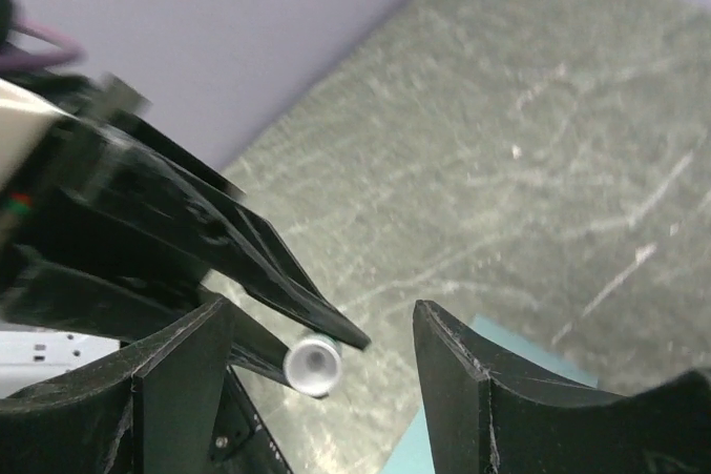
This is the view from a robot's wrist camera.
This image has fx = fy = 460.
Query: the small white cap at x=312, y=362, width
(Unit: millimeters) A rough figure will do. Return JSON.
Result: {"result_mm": 21}
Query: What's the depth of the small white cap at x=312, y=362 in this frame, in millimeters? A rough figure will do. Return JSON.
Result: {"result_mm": 164}
